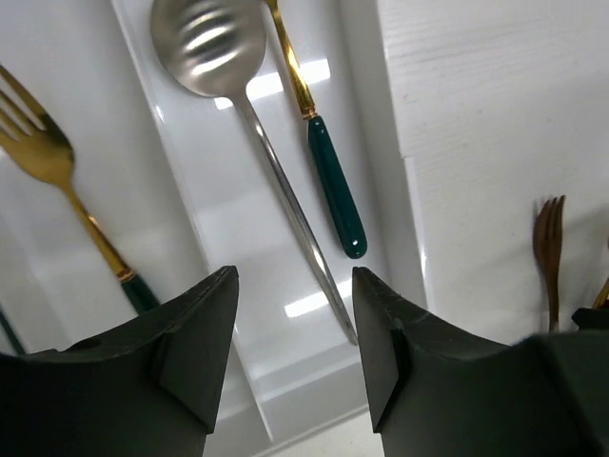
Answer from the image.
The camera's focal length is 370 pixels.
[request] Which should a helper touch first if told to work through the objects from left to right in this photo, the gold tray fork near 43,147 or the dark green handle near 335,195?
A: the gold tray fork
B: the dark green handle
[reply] A
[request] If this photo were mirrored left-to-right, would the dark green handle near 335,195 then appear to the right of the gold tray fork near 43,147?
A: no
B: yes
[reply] A
